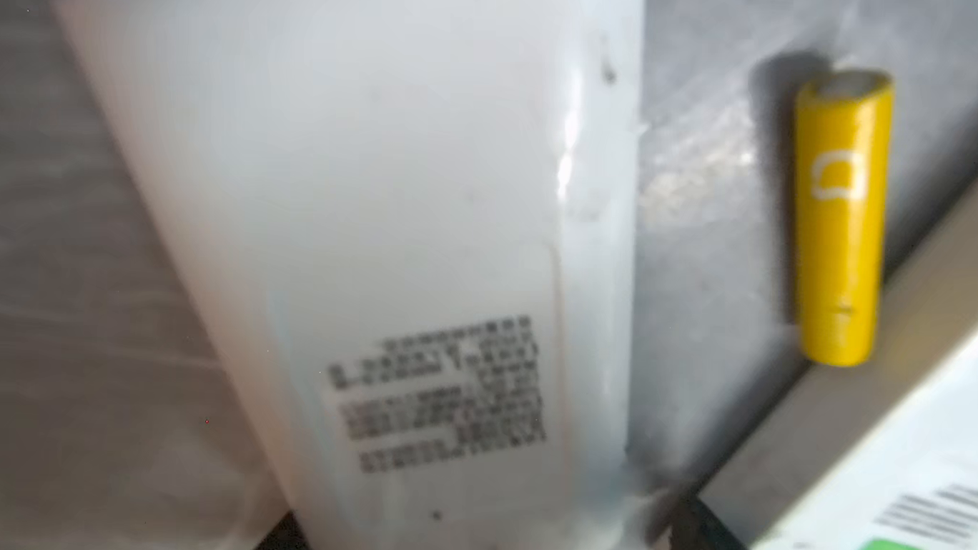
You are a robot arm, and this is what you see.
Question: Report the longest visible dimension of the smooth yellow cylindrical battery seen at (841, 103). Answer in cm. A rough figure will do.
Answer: 4

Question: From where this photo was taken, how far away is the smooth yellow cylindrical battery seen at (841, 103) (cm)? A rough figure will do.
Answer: 6

